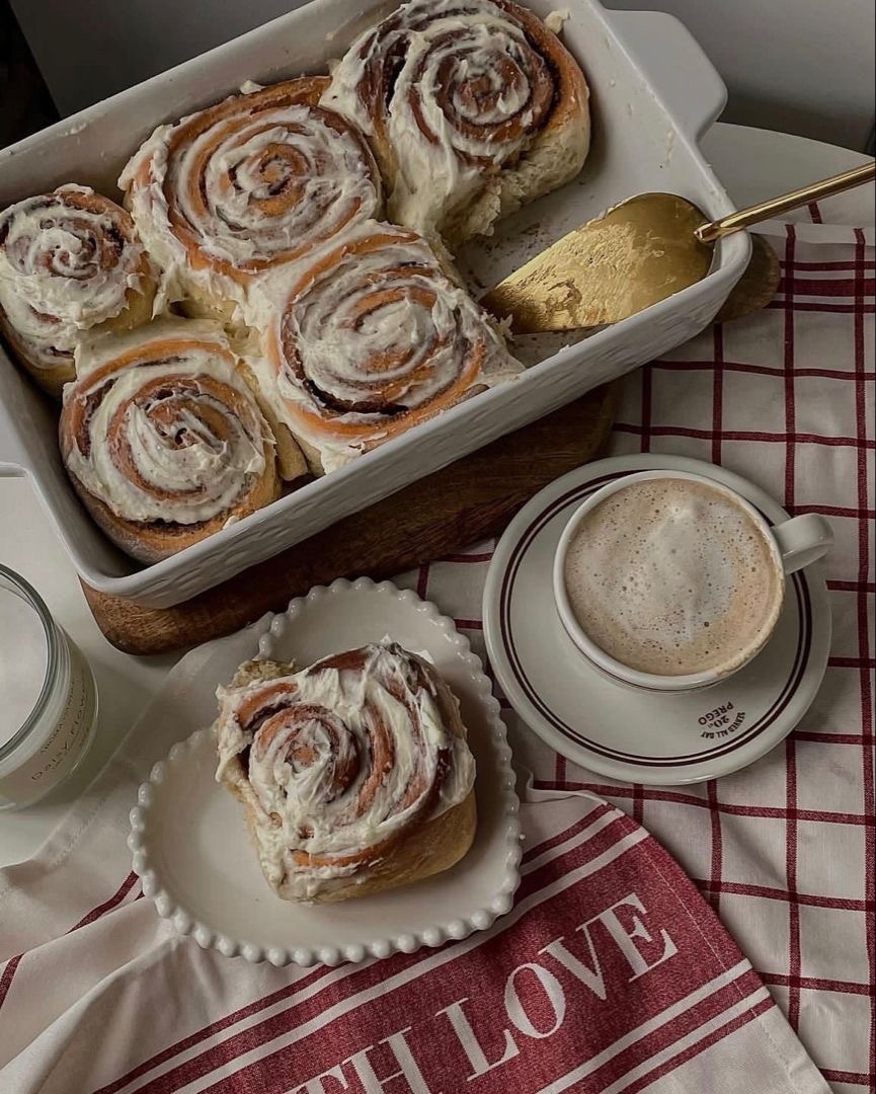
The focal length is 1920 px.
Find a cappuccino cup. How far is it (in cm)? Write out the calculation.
Position in the image: (675, 577)
Edges: (556, 602), (826, 549)
Size in pixels = sqrt((826 - 556)^2 + (602 - 549)^2) = 275 px
True size: about 12.0 cm
Depth = focal length * true size / size in pixels = 1920 * 12.0 / 275 = 83.8 cm
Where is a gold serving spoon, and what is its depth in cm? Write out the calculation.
Position in the image: (645, 261)
Edges: (488, 308), (875, 176)
Size in pixels = sqrt((875 - 488)^2 + (308 - 176)^2) = 409 px
True size: about 18.6 cm
Depth = focal length * true size / size in pixels = 1920 * 18.6 / 409 = 87.3 cm
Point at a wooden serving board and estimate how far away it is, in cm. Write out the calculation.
Position in the image: (380, 530)
Edges: (112, 643), (612, 420)
Size in pixels = sqrt((612 - 112)^2 + (643 - 420)^2) = 547 px
True size: about 25.0 cm
Depth = focal length * true size / size in pixels = 1920 * 25.0 / 547 = 87.8 cm
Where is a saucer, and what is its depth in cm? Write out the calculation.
Position in the image: (615, 707)
Edges: (487, 582), (795, 723)
Size in pixels = sqrt((795 - 487)^2 + (723 - 582)^2) = 339 px
True size: about 15.2 cm
Depth = focal length * true size / size in pixels = 1920 * 15.2 / 339 = 86.1 cm
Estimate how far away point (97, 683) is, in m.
0.884
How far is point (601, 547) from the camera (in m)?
0.837
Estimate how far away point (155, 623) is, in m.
0.862
